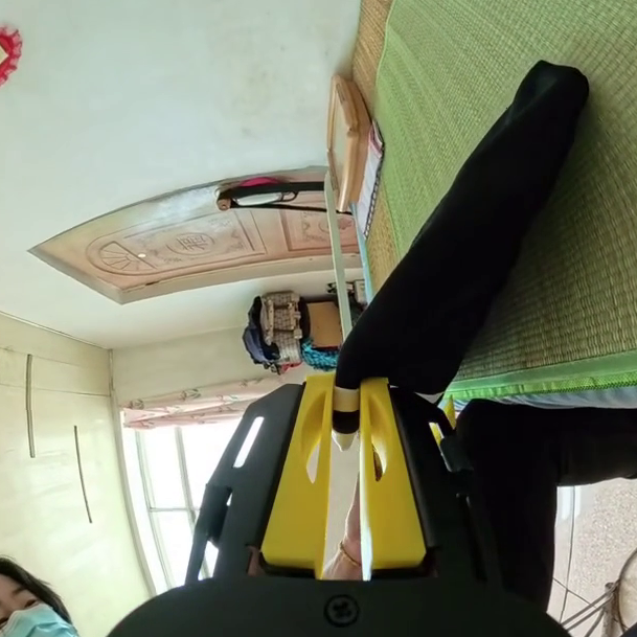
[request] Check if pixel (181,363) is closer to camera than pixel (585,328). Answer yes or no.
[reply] No
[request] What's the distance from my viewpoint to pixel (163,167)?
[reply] About 127.7 centimetres
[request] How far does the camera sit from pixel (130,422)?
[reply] About 340.4 centimetres
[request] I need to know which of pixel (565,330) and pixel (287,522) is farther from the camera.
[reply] Pixel (565,330)
